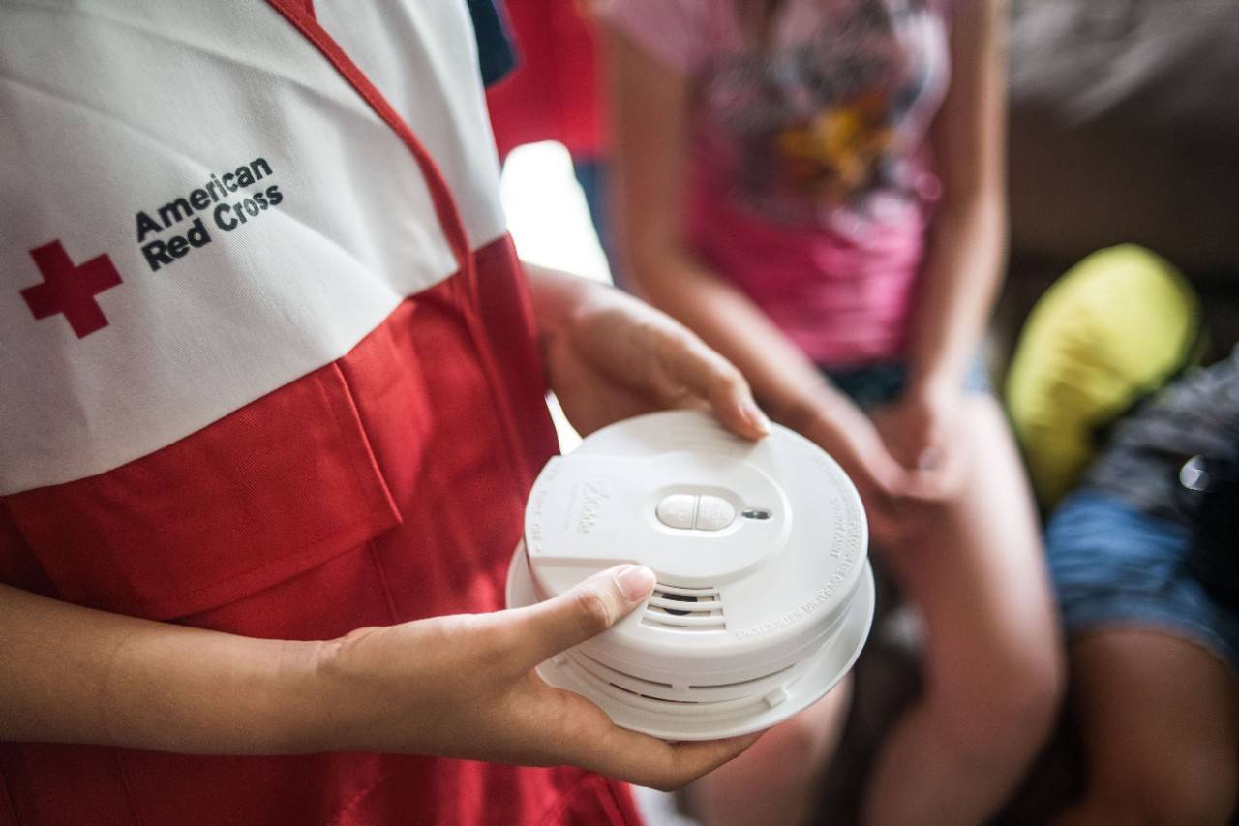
<question>Depth of the round smoke detector housing located at (709, 569) from the viewer?
a: 38.0 centimeters
b: 82.7 centimeters</question>
<answer>a</answer>
<question>Is point (0, 275) further back in the scene than point (427, 21)?
a: Yes
b: No</question>
<answer>b</answer>
<question>What is the depth value of point (101, 591)?
a: 37.6 centimeters
b: 54.1 centimeters
c: 26.2 centimeters
d: 18.2 centimeters</question>
<answer>a</answer>
<question>Please report the distance between the lens and point (288, 259).
a: 17.5 centimeters
b: 37.6 centimeters</question>
<answer>b</answer>
<question>Any idea how far point (427, 21) is from the round smoke detector housing located at (709, 569)?
a: 22.5 centimeters
b: 15.9 centimeters
c: 31.8 centimeters
d: 44.9 centimeters</question>
<answer>a</answer>
